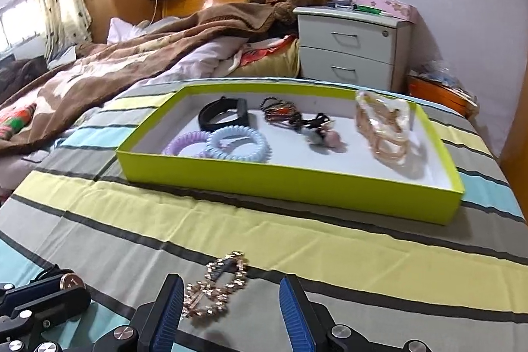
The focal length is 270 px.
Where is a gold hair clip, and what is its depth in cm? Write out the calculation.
Location: (215, 285)
Endpoints: (189, 318), (244, 257)
Apparent size = sqrt((244 - 189)^2 + (318 - 257)^2) = 82 px
True size: about 4.9 cm
Depth = focal length * true size / apparent size = 270 * 4.9 / 82 = 16.1 cm
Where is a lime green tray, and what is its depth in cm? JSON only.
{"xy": [274, 180], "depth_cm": 17.5}
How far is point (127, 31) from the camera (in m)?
1.495
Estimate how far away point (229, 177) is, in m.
0.186
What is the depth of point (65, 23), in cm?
169.6
